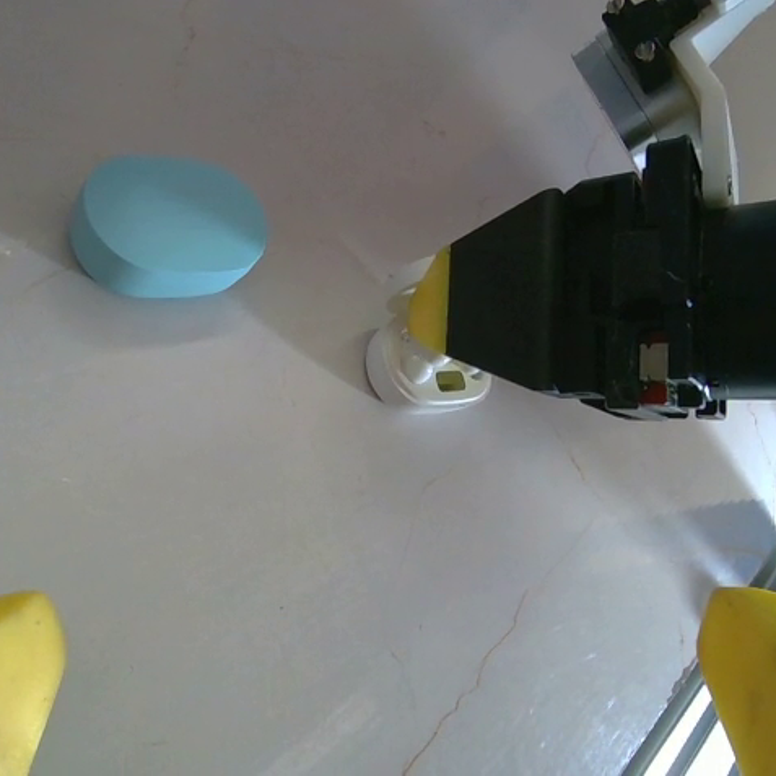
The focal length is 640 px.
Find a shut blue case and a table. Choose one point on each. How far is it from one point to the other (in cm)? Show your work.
Shut blue case: at (166, 225), depth ~ 19.0 cm
Table: at (93, 485), depth ~ 17.8 cm
Offset in the image plane ~ 7.7 cm
Depth offset = 19.0 - 17.8 = 1.2 cm
Straight-line distance = sqrt(offset in the image plane**2 + depth offset**2) = sqrt(7.7**2 + 1.2**2) = 7.8 cm
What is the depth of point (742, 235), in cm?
16.6
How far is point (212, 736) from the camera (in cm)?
17.5
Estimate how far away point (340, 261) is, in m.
0.27
